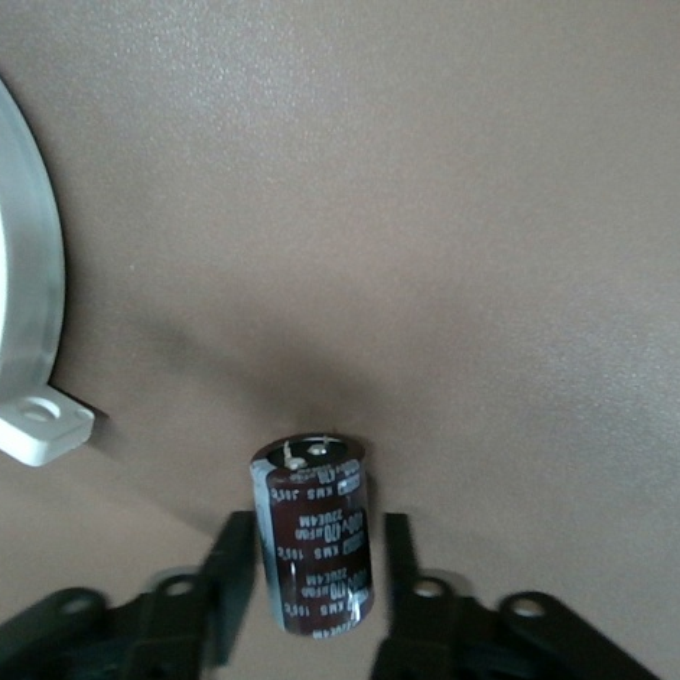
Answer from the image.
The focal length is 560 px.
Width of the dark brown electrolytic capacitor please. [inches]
1.1 inches
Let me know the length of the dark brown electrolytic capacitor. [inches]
2.0 inches
